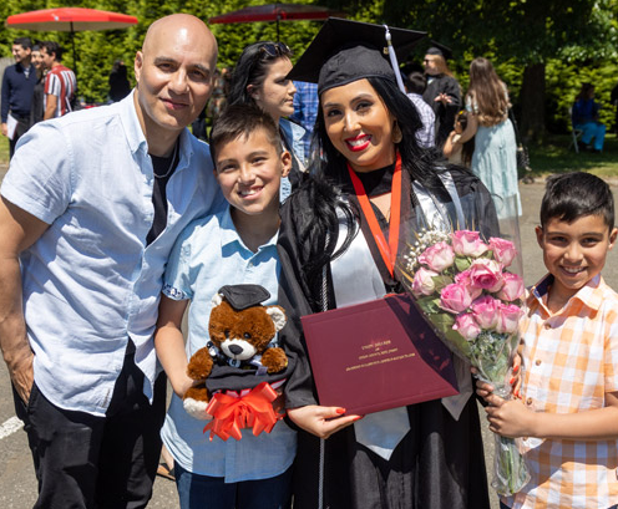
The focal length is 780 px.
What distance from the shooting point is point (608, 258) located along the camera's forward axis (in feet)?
28.2

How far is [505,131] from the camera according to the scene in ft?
28.2

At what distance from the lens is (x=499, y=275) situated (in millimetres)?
2158

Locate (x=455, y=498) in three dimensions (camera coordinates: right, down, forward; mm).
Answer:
(457, 762, 2419)

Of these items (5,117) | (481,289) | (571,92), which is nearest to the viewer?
(481,289)

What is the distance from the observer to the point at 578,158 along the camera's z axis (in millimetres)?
16209

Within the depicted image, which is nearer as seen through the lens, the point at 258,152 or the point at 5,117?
the point at 258,152

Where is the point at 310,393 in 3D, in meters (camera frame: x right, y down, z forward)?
(0.01, 0.43, 2.41)

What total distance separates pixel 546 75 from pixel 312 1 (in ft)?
20.5

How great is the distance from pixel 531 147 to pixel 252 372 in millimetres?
16721

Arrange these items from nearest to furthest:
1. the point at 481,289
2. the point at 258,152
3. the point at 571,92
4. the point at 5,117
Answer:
the point at 481,289 → the point at 258,152 → the point at 5,117 → the point at 571,92

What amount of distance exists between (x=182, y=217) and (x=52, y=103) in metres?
9.20

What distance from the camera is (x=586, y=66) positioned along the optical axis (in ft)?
65.8

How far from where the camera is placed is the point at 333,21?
2.60 metres

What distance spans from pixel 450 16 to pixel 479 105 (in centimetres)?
759

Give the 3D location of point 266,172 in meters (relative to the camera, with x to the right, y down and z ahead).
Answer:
(-0.14, -0.27, 2.57)

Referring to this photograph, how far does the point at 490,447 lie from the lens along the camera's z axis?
4.53 m

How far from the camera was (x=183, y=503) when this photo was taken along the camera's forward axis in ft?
8.71

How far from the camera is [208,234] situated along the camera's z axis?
8.52 ft

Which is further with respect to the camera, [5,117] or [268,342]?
[5,117]

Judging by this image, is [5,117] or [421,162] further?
[5,117]

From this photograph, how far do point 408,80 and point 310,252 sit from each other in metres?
8.00

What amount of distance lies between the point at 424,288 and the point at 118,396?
44.7 inches
